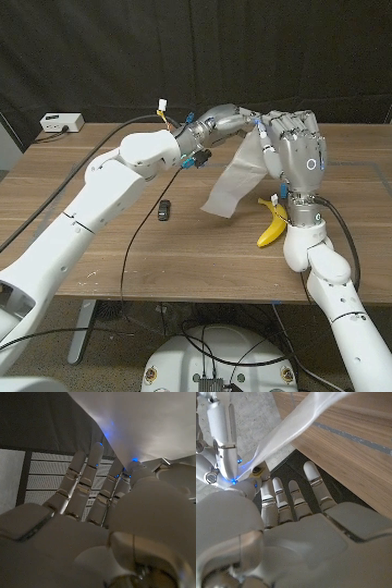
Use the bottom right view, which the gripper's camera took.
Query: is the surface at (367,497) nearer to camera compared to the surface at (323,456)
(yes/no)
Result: yes
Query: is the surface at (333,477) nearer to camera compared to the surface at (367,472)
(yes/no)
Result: no
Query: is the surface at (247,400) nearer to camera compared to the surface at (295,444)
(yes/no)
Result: yes
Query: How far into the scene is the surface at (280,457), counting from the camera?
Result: Around 91.3 cm.
